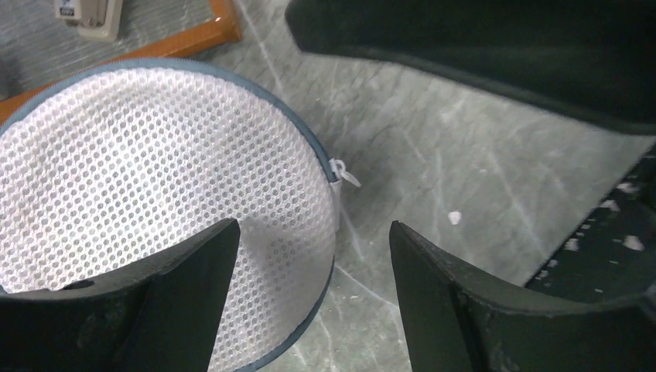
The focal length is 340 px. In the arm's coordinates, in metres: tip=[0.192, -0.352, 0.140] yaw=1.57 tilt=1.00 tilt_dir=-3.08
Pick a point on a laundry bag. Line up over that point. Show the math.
Laundry bag: at (153, 149)
Going straight down, the gripper lands at: (314, 227)
Gap right in the picture ~ -0.075 m
Gap up in the picture ~ 0.035 m
Picture right, in the arm's axes = (cos(yaw), sin(yaw)) = (cos(1.57), sin(1.57)) = (0.001, 1.000)
Picture up, in the arm's axes = (-sin(yaw), cos(yaw)) = (-1.000, 0.001)
Move = gap right * picture right + gap up * picture up = -0.075 * (0.001, 1.000) + 0.035 * (-1.000, 0.001) = (-0.035, -0.075) m
Target = tip + move = (0.192, -0.352) + (-0.035, -0.075) = (0.157, -0.427) m
Length of the move = sqrt((-0.035)**2 + (-0.075)**2) = 0.083 m
Lined up before the move (within 0.02 m)? 0.083 >= 0.02, so no
